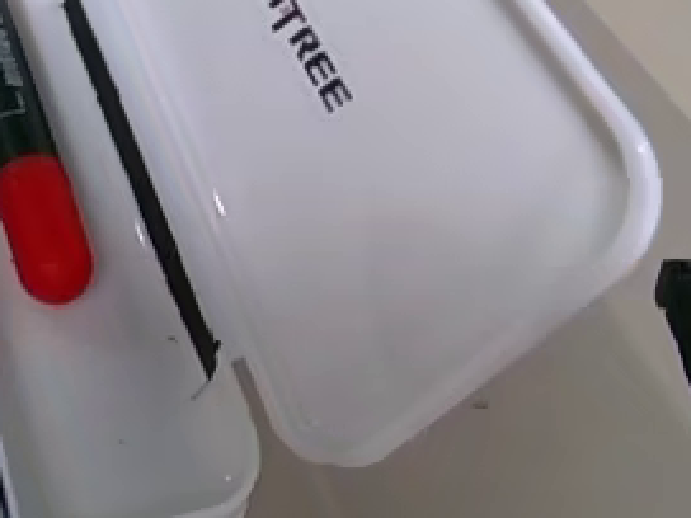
Of the lid at [410, 194] and pixel [100, 242], the camera is farther from pixel [100, 242].
The straight-line distance between the lid at [410, 194] and the red marker at [1, 102] is 4.2 inches.
In camera coordinates, pixel [237, 46] has a depth of 8.8 inches.
Relative to the camera, pixel [514, 285] sits at a depth of 6.6 inches.
Of the red marker at [1, 102] and pixel [491, 237], the one nearer the lens is pixel [491, 237].
Comparing how far pixel [321, 267] and pixel [621, 130] are from the camera, the nearer is pixel [621, 130].
The estimated depth of pixel [214, 69] from the camera is 9.0 inches.
